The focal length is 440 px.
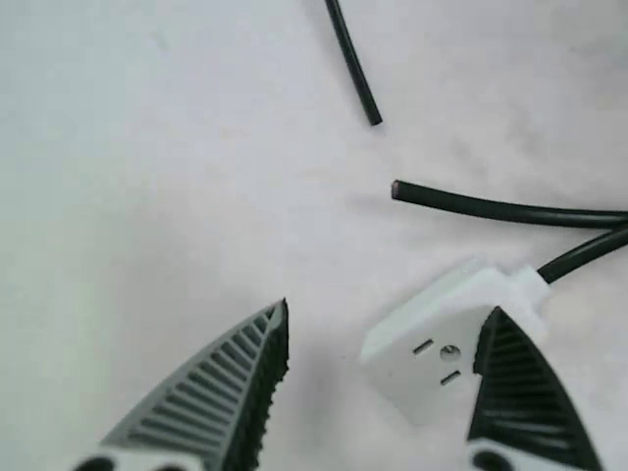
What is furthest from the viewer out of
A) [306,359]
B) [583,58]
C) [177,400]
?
[306,359]

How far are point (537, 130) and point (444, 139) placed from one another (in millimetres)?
26

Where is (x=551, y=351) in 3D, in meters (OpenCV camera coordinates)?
(0.077, 0.037, 0.145)

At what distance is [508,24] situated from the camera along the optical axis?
0.414ft

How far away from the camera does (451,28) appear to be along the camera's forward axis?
0.131 metres

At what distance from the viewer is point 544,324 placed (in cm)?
13.5

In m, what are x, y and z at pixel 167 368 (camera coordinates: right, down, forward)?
(-0.065, 0.057, 0.196)

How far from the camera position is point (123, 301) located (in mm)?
195

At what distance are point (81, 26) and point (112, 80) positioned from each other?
0.076ft

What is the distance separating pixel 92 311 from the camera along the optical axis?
20.2 centimetres

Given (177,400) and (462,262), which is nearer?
(177,400)

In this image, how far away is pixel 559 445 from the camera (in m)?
0.078

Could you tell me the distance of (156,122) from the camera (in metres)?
0.167

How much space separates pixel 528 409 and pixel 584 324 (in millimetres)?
69

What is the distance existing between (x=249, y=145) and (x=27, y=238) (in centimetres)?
12.1

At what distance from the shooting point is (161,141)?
16.9 cm

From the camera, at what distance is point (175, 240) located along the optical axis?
17.9 cm

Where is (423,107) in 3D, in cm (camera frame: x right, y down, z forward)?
(3.4, -4.1, 13.8)

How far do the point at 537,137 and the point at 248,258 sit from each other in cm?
10.6

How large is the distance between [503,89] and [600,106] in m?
0.026

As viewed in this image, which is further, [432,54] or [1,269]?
[1,269]

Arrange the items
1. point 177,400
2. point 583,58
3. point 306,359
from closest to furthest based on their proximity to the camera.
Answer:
point 177,400
point 583,58
point 306,359

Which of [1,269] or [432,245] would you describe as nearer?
[432,245]
